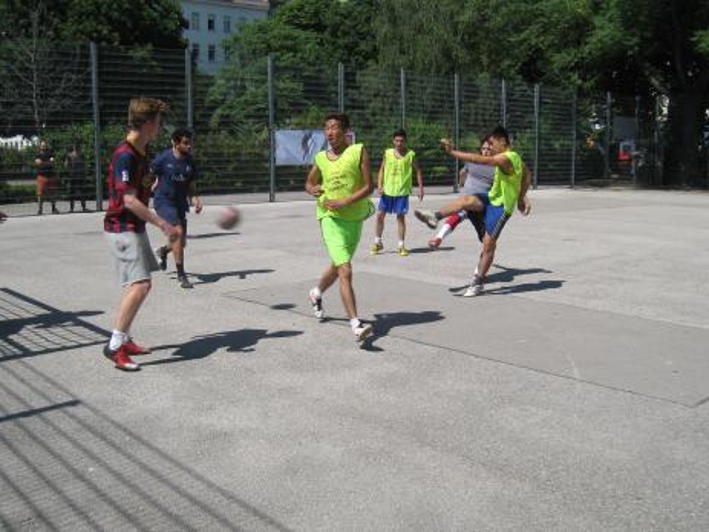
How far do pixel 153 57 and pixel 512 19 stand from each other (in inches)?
815

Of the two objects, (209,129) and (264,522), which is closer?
(264,522)

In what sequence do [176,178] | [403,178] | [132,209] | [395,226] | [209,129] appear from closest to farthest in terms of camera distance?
[132,209] < [176,178] < [403,178] < [395,226] < [209,129]

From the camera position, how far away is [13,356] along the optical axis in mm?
6278

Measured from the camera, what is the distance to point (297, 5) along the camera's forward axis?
70.2 metres

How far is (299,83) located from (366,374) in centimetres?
1744

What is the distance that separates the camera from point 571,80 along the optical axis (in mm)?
31772

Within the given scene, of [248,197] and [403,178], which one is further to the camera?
[248,197]

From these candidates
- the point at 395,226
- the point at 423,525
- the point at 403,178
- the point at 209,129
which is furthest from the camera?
the point at 209,129

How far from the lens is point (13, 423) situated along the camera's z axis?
4.81 metres

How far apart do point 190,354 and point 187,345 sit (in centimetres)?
31

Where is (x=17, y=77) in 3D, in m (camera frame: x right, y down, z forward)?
(-7.51, -4.20, 18.22)

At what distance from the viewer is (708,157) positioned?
29828 millimetres

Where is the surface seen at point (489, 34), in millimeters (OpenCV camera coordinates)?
(6174, -10588, 36936)

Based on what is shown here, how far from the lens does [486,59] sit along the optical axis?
37157 millimetres

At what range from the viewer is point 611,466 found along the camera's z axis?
165 inches

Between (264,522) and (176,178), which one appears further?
(176,178)

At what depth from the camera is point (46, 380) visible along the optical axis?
5657mm

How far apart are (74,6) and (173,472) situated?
41964mm

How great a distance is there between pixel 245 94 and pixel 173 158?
1239 centimetres

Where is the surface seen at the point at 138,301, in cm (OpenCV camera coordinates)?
(-157, 26, 592)

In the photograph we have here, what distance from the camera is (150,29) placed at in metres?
45.2

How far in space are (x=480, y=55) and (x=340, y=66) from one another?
54.9 ft
